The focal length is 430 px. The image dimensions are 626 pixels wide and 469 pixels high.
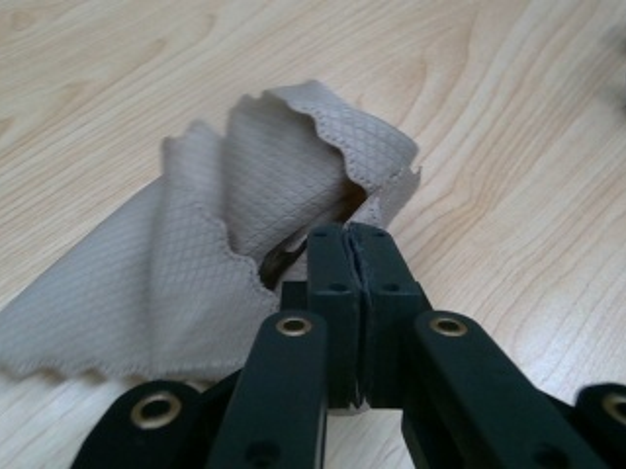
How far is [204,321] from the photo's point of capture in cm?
12.7

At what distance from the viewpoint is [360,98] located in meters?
0.215

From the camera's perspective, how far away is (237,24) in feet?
0.764

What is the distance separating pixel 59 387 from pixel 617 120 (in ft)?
0.921

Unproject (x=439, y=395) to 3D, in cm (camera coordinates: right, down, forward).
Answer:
(1.8, 2.3, 6.1)

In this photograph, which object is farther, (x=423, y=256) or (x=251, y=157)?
(x=423, y=256)

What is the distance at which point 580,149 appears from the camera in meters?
0.214

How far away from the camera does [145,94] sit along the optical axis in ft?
0.664

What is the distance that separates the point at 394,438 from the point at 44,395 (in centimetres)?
11.6

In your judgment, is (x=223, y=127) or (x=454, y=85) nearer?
(x=223, y=127)

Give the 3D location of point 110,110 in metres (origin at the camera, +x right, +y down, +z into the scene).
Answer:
(-0.095, -0.058, 0.196)

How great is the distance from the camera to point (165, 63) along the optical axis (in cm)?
21.3

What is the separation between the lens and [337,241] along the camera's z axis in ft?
0.322

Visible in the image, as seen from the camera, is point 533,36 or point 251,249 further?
point 533,36

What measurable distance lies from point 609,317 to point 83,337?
0.640ft

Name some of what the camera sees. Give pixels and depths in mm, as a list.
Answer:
- wood-grain counter [36, 88]: 198 mm

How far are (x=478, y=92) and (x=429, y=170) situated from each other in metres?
0.063

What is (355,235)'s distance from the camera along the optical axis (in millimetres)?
104
